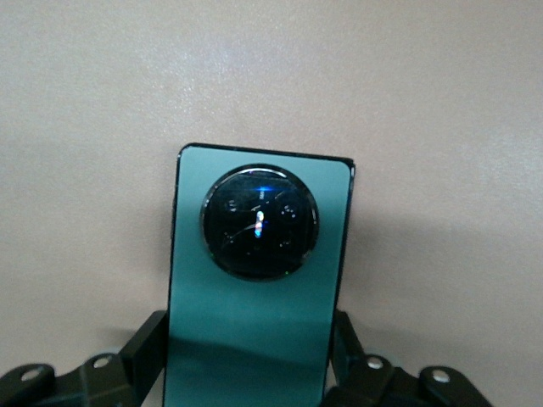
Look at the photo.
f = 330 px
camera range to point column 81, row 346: 5.9 inches.
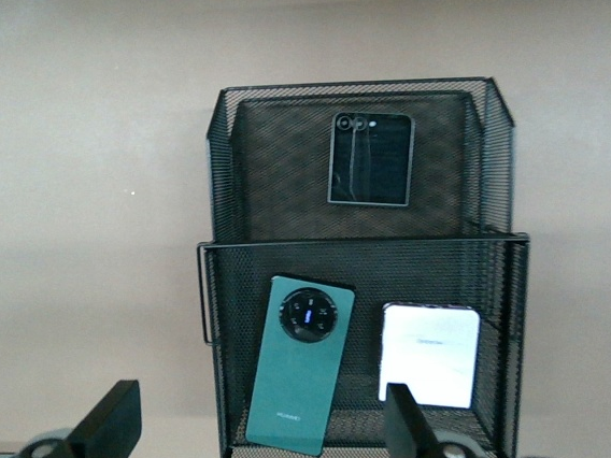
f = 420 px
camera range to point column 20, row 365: 20.0 inches.
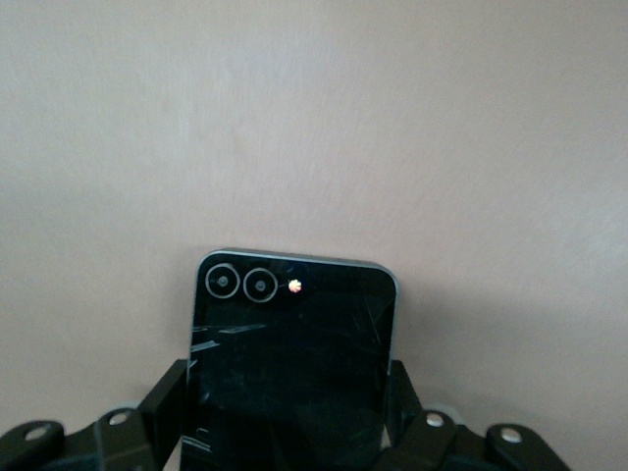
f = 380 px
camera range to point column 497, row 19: 6.0 inches.
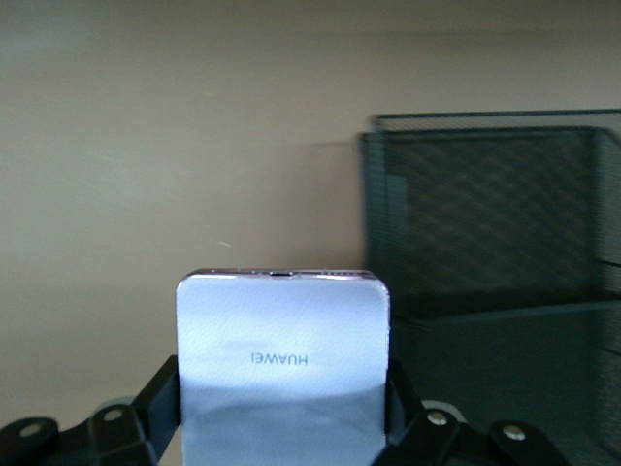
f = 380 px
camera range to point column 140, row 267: 13.6 inches.
